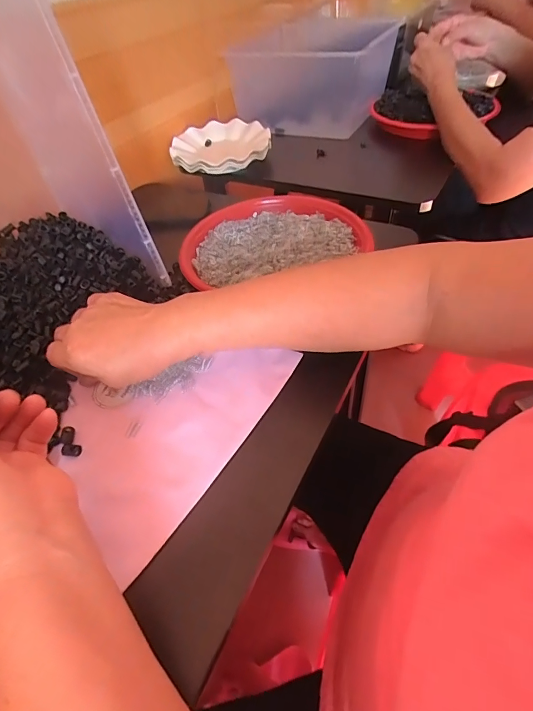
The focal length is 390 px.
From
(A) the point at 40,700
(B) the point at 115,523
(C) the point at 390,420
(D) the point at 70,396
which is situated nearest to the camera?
(A) the point at 40,700

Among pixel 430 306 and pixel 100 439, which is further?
pixel 100 439

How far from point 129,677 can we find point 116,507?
0.413 ft

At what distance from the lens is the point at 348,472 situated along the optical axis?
562 millimetres

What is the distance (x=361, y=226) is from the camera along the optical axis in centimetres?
52.3

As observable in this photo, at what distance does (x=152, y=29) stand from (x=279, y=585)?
107.7cm

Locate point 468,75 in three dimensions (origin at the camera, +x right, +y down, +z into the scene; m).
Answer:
(0.446, -0.618, 0.856)

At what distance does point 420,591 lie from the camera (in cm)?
23.1

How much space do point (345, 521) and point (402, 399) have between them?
73.3cm

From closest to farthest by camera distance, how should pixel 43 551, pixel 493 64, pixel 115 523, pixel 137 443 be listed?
pixel 43 551, pixel 115 523, pixel 137 443, pixel 493 64

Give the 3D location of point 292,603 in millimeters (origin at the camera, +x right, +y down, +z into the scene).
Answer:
(58, 558, 872)

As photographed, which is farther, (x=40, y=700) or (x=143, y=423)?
(x=143, y=423)

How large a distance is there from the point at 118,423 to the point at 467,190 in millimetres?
616

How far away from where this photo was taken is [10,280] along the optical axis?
1.330ft

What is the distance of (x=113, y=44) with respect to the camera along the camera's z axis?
0.567 metres

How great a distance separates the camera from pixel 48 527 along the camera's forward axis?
0.217 m

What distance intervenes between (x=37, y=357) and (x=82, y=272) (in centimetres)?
11.1

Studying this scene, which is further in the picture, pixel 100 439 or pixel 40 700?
pixel 100 439

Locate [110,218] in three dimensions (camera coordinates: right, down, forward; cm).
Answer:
(-20.2, -17.8, 50.3)

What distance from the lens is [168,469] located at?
316 mm

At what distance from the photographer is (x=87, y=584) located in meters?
0.210

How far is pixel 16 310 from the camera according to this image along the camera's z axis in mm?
395

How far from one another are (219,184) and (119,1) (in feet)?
0.952
